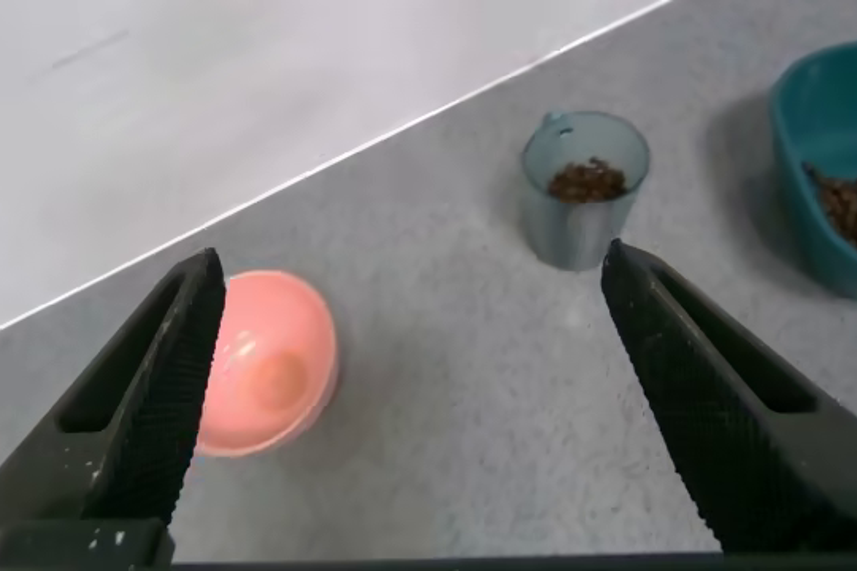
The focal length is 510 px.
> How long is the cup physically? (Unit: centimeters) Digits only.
12.4
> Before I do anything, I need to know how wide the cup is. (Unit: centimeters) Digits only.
8.3
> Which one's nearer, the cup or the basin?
cup
